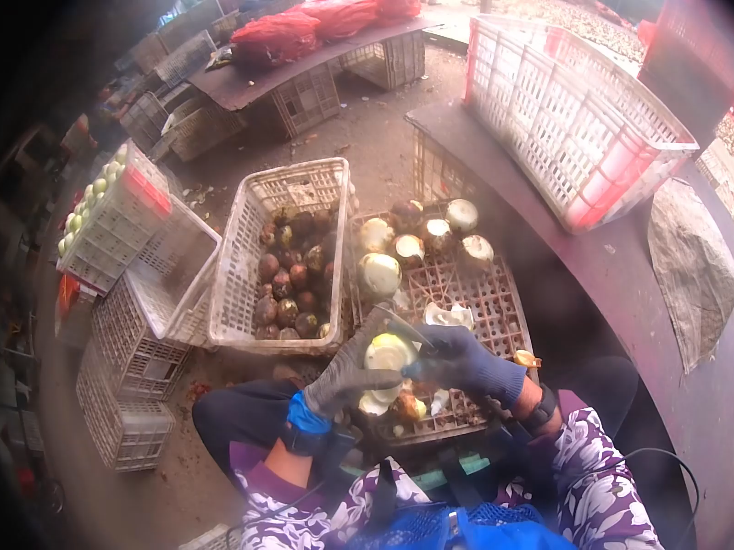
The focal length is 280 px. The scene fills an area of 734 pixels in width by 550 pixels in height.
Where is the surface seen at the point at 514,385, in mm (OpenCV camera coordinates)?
(167, 124, 271)

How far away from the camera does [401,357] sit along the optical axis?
30.5 centimetres

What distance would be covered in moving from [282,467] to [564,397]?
348 millimetres

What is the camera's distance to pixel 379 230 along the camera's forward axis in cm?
51.3

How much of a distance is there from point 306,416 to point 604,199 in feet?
1.757

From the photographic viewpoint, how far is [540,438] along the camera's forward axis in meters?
0.237

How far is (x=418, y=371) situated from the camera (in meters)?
0.295

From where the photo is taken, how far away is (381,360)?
12.15 inches

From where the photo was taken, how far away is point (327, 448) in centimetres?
29.2

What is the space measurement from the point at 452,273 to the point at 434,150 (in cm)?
30.3

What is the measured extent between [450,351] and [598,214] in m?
0.375

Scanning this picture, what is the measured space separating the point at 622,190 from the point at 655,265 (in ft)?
0.642

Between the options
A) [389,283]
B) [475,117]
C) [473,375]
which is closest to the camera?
[473,375]

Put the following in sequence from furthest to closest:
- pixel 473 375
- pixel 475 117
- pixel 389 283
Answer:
1. pixel 475 117
2. pixel 389 283
3. pixel 473 375

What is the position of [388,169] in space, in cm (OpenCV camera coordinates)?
(6.6, -35.6, 89.9)

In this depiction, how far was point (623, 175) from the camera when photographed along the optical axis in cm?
26.3

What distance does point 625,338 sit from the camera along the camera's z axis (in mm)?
324

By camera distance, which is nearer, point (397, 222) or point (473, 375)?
point (473, 375)

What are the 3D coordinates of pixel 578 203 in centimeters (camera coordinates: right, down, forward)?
(35.4, -13.3, 37.0)

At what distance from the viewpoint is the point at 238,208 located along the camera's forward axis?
2.213ft

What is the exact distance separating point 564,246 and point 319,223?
0.588 meters
